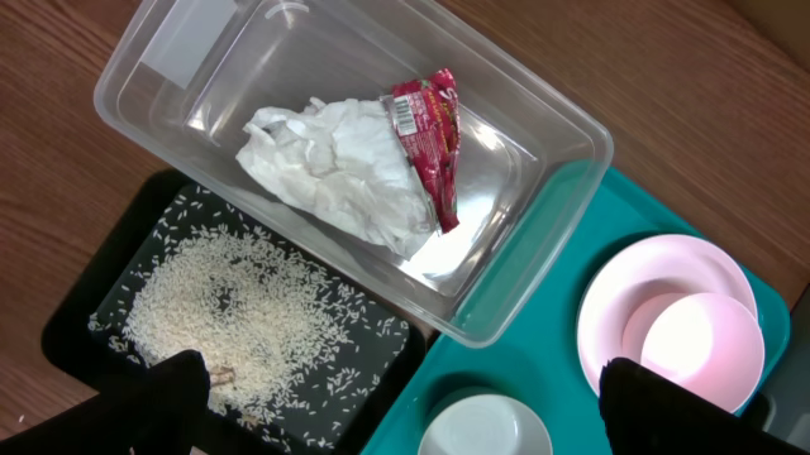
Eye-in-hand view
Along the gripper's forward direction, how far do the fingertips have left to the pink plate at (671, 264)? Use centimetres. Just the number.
27.3
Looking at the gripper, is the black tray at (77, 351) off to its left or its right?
left
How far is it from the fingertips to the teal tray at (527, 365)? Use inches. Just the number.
13.5
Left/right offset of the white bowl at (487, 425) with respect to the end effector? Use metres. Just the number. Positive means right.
0.078
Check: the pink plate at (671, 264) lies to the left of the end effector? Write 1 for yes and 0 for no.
0
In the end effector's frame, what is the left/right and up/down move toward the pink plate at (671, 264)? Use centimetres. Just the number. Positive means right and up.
[25.9, -13.5]
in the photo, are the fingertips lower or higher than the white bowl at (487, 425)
higher
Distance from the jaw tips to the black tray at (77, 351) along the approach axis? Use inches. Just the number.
7.9
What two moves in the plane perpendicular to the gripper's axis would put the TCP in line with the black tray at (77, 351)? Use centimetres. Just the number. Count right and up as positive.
[-28.8, -18.1]
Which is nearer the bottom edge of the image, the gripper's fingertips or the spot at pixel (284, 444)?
the spot at pixel (284, 444)
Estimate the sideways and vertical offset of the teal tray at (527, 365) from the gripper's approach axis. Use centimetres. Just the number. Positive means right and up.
[11.7, -22.5]
